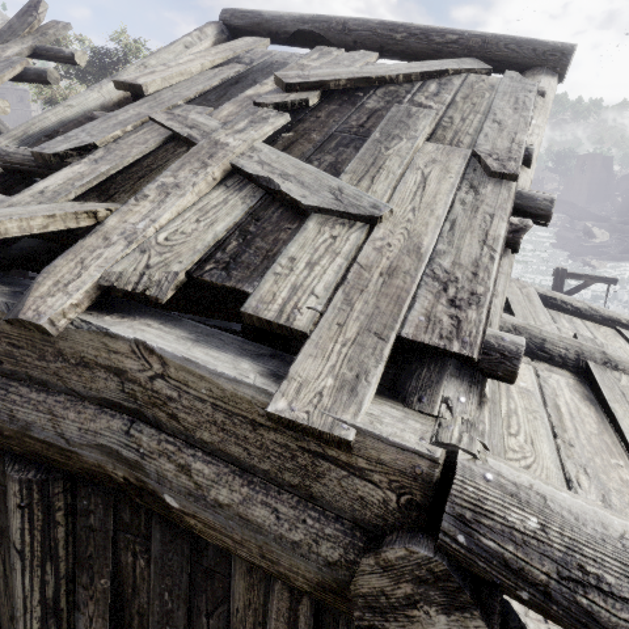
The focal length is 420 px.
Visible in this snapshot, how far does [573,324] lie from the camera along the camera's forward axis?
469 cm

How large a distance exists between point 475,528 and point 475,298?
1074 millimetres

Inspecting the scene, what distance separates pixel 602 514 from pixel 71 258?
2.81 metres

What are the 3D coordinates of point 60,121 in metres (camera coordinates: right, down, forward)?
(-2.64, -2.05, 4.58)

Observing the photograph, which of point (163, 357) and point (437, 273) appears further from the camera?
point (437, 273)

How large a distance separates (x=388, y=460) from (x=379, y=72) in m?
4.01

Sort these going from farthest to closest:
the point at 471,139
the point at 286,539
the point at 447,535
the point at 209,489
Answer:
1. the point at 471,139
2. the point at 209,489
3. the point at 286,539
4. the point at 447,535

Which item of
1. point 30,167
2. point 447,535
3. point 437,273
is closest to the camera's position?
point 447,535

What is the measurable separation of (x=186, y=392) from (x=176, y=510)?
0.56 metres

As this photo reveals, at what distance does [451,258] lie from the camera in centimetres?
230

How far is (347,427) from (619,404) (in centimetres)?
211

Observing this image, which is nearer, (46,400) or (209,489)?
(209,489)

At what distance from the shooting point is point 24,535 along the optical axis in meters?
2.50

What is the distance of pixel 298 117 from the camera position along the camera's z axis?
12.4 ft

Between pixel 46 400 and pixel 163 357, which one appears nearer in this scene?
pixel 163 357

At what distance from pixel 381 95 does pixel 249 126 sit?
5.07 ft

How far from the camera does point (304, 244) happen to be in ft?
7.94

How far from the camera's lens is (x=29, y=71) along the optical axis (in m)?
6.32

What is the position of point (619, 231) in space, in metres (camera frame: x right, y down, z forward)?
(40.71, -11.11, 51.59)

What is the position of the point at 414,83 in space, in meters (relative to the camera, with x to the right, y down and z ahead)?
(1.09, -2.49, 4.28)

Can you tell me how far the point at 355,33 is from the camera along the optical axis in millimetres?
5459

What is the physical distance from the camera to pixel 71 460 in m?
2.31

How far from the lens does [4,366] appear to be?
2.47 meters
